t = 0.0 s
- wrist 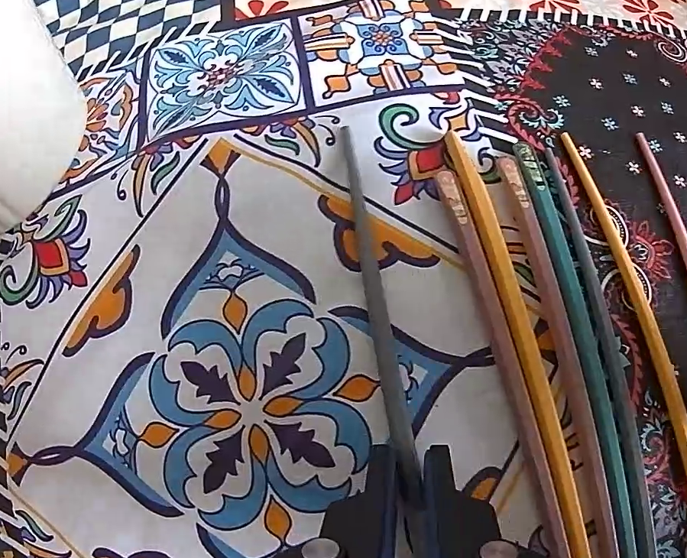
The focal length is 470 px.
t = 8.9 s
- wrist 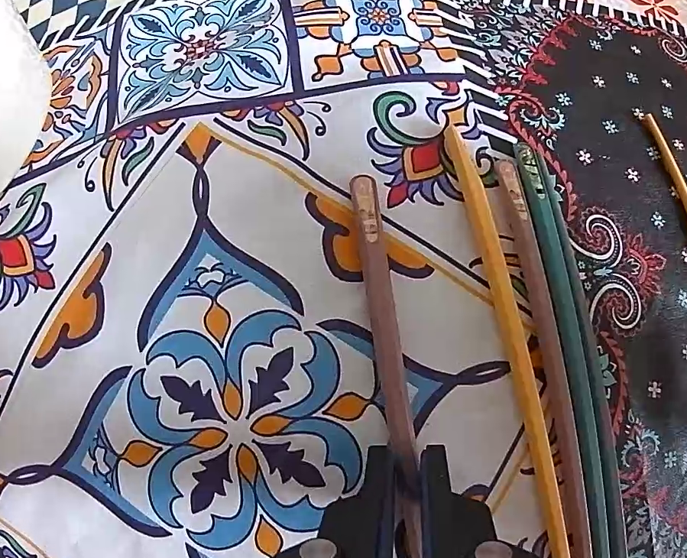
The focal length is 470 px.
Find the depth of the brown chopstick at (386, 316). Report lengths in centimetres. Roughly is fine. 13cm
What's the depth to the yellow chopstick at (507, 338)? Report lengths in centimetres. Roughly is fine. 13cm
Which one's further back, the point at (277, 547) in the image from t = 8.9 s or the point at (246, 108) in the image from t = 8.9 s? the point at (246, 108) in the image from t = 8.9 s
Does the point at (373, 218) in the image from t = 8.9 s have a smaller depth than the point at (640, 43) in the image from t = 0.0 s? yes
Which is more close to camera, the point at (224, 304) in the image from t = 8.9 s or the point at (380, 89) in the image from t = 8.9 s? the point at (224, 304) in the image from t = 8.9 s
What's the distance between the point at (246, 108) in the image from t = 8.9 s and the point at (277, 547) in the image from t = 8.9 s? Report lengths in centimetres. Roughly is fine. 14cm
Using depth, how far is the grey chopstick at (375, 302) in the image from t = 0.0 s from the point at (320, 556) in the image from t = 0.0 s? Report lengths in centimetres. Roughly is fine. 8cm
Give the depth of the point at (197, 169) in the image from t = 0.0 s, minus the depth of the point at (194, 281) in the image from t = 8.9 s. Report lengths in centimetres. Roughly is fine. 3cm
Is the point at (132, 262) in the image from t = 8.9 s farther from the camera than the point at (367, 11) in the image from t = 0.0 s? no
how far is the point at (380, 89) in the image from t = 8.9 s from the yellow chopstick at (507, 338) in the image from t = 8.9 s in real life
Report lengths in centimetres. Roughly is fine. 9cm
